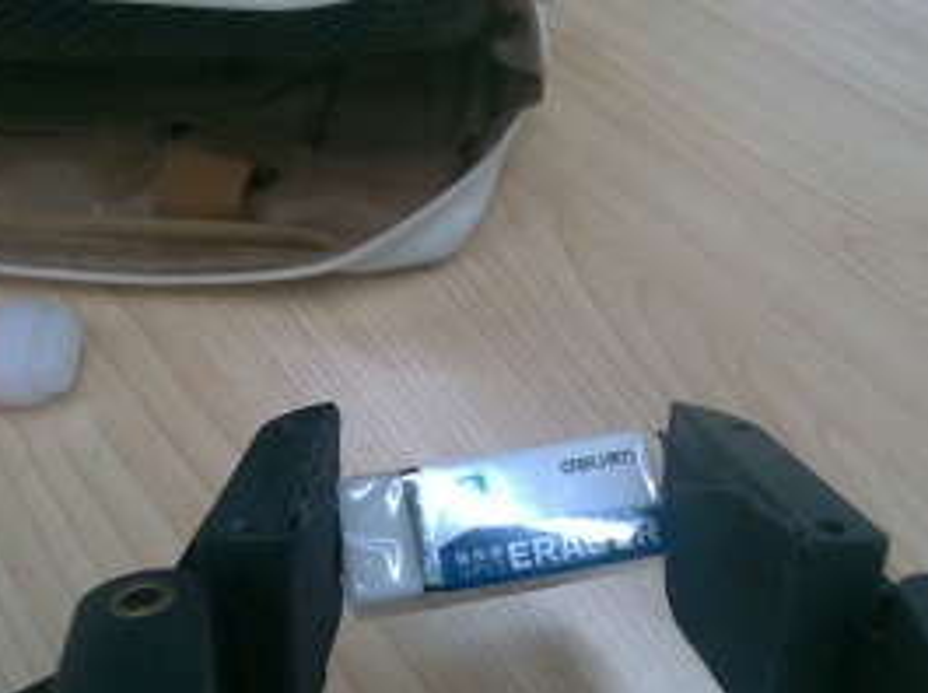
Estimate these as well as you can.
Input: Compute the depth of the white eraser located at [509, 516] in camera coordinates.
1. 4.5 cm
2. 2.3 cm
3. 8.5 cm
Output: 3
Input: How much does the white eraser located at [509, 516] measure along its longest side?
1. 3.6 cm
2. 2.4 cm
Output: 1
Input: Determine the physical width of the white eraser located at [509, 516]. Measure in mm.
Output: 16 mm
